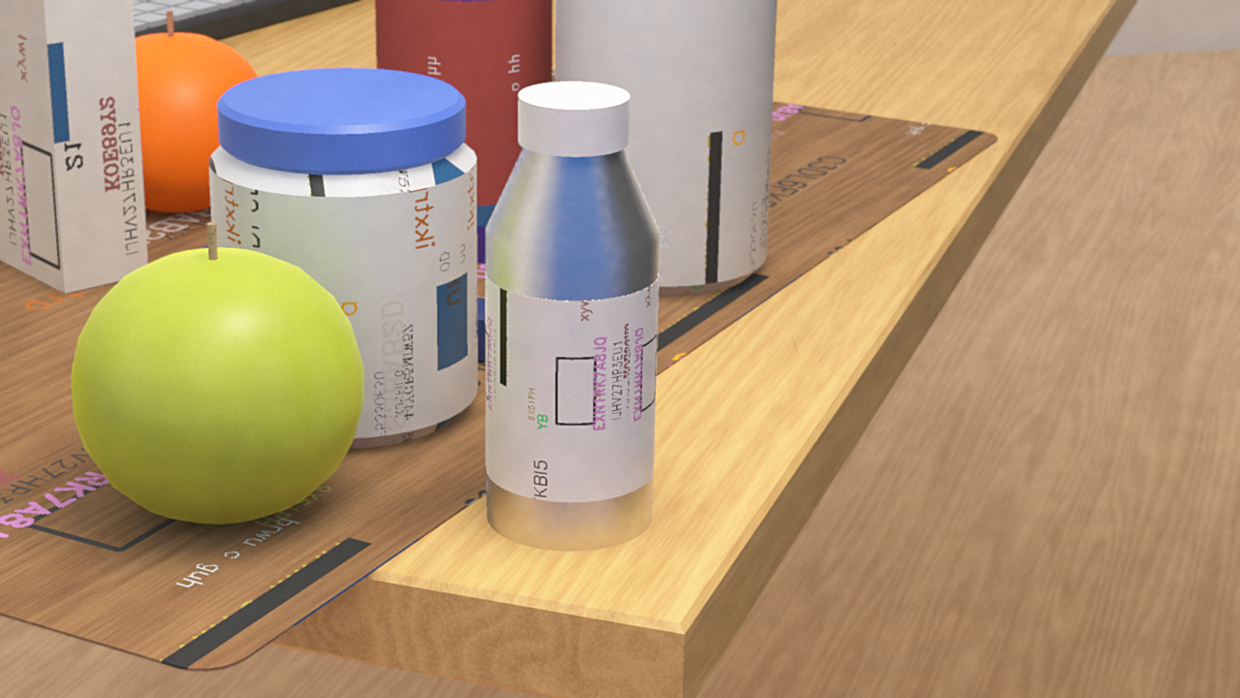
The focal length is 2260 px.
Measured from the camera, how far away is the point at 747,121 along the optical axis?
0.82 meters

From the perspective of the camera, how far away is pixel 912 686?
2053 millimetres

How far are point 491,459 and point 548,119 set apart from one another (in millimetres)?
101

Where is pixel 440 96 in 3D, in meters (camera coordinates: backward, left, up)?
(-0.693, 0.055, 0.077)

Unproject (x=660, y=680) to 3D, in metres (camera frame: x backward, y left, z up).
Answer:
(-0.599, -0.011, -0.087)

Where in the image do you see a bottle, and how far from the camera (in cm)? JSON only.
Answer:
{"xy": [571, 329], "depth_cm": 60.9}

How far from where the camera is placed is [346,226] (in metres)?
0.66

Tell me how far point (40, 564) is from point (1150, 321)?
2.53 m

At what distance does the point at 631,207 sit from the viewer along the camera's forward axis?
61.0 cm

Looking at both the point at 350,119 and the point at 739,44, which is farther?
the point at 739,44

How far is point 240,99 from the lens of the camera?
685mm

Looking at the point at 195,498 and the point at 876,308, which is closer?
the point at 195,498

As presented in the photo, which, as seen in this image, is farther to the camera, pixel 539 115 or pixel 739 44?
pixel 739 44

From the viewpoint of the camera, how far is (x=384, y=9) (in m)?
0.85

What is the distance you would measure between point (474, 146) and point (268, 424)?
264mm

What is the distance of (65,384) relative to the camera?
74.1 centimetres

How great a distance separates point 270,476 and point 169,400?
1.38 inches

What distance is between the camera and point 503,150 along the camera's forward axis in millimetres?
853
